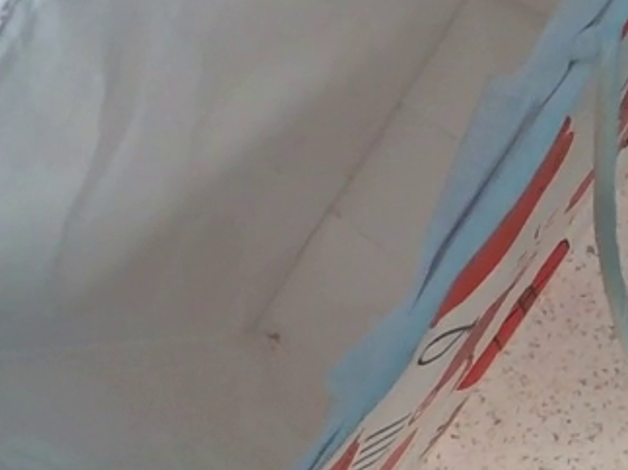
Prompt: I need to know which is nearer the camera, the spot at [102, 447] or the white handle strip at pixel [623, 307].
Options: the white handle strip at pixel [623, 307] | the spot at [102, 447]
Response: the spot at [102, 447]

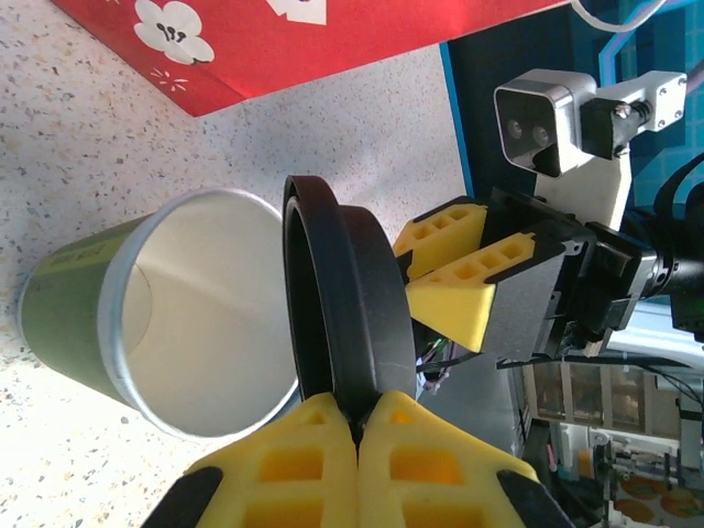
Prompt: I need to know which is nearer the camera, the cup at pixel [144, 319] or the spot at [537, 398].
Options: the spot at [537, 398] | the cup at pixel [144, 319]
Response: the cup at pixel [144, 319]

